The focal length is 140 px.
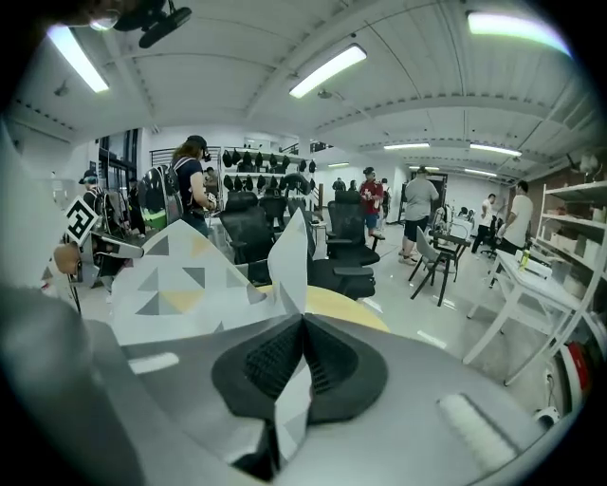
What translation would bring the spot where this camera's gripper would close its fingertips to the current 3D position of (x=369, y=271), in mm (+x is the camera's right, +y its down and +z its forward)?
(395, 113, 670)

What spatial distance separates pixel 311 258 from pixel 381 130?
4.193 meters

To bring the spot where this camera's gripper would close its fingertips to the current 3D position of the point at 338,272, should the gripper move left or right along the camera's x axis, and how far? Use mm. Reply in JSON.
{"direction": "right", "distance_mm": 212}

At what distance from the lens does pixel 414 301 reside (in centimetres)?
133.2

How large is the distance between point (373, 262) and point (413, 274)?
2.911 ft

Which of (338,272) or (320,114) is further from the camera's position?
(320,114)

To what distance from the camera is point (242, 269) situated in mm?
875

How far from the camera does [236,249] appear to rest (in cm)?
104.2

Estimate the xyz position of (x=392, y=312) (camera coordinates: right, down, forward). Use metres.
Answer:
(0.911, 0.706, 1.233)

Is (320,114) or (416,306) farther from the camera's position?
(320,114)

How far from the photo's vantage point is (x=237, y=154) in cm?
206.3

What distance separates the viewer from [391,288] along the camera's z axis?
1.608 meters

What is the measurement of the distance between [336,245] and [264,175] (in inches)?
78.47

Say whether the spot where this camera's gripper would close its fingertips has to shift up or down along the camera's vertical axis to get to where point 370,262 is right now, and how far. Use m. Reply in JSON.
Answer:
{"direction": "down", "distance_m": 0.141}

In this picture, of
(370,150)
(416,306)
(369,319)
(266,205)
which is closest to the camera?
(369,319)

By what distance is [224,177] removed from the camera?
2.065 metres

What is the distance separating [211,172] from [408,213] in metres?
4.661

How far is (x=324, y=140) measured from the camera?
3745 millimetres

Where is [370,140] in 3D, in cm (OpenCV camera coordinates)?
(215.0, -323.5, 372.2)

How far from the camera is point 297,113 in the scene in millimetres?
2564

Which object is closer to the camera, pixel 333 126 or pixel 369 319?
pixel 369 319

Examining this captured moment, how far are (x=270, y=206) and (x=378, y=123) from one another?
3.290 metres

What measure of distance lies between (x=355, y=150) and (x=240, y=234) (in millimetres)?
4976

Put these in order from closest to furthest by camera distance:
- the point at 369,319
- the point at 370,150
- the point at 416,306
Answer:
the point at 369,319 → the point at 416,306 → the point at 370,150

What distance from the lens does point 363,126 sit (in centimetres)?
290.8

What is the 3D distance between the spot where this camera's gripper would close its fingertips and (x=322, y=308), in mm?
360

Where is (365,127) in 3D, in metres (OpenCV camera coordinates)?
(1.638, -2.993, 2.943)
